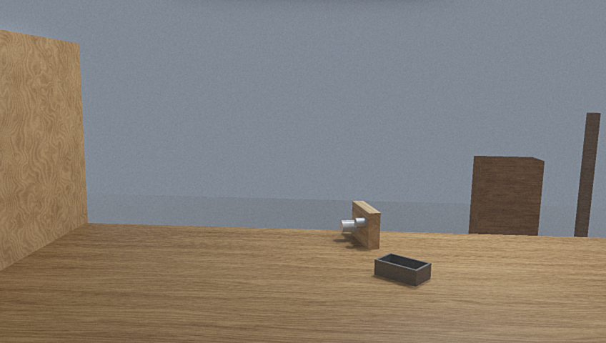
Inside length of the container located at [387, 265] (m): 0.072 metres
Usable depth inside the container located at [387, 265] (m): 0.023 metres
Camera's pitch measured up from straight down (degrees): 81°
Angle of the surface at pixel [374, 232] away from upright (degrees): 0°
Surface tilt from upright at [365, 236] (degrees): 0°
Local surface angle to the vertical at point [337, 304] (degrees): 90°
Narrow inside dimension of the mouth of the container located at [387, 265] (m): 0.042 metres
